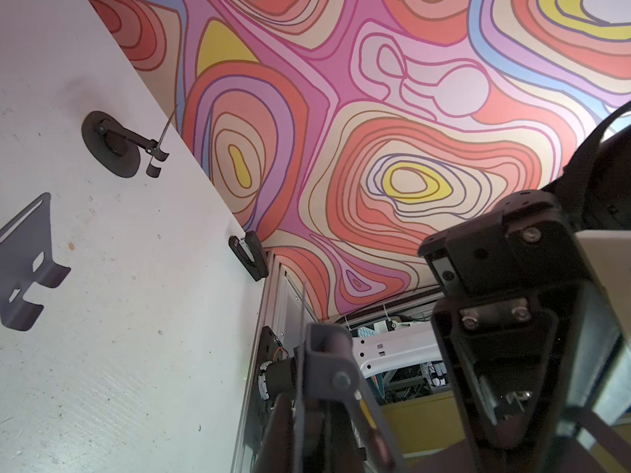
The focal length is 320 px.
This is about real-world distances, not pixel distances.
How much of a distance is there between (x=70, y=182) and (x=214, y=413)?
32.1cm

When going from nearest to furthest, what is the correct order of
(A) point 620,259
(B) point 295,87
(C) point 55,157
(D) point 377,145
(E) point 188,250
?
(A) point 620,259, (C) point 55,157, (E) point 188,250, (B) point 295,87, (D) point 377,145

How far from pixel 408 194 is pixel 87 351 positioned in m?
0.611

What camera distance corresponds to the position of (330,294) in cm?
86.3

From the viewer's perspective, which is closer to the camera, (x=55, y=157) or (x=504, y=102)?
(x=55, y=157)

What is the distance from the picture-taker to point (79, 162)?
34.7 cm

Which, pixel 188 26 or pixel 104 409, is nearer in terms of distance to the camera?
pixel 104 409

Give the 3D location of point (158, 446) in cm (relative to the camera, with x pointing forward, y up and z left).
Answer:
(32.7, -20.8, 16.7)

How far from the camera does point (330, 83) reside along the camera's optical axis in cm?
57.2

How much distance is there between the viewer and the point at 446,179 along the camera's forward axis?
678mm

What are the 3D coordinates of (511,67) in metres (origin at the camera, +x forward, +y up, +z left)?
(0.564, 0.269, -0.329)

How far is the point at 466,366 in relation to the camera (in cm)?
13.8

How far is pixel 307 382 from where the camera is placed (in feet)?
0.230

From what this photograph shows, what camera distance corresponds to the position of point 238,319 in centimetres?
54.5

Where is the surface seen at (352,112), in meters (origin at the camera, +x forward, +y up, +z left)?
(0.600, 0.218, -0.066)

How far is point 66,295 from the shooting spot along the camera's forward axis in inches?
11.28

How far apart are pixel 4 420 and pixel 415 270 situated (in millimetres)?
763

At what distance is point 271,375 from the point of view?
0.517 meters

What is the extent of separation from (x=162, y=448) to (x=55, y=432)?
11.5 cm

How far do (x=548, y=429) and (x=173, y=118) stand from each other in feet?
2.208

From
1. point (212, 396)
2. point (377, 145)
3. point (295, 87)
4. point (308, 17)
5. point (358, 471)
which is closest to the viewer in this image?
point (358, 471)

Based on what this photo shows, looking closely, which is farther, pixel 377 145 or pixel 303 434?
pixel 377 145

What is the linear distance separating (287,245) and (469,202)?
41.3cm
